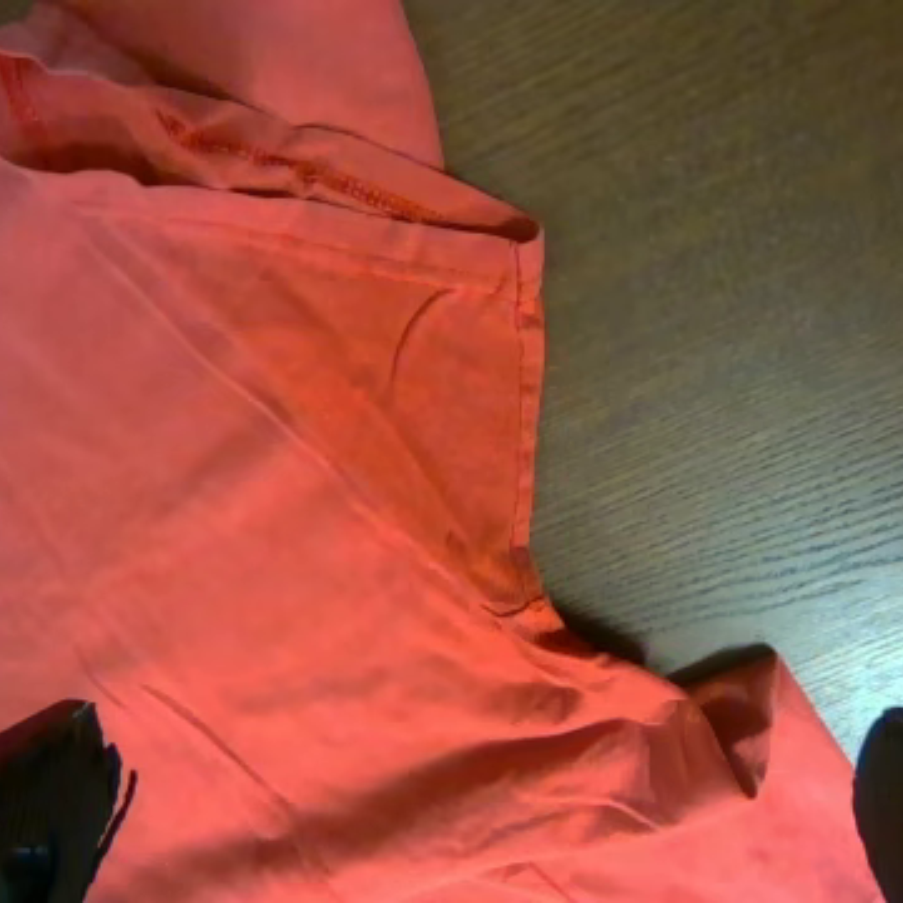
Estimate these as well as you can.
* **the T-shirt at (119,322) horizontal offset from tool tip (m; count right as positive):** -0.123
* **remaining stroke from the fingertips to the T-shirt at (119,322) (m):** 0.192
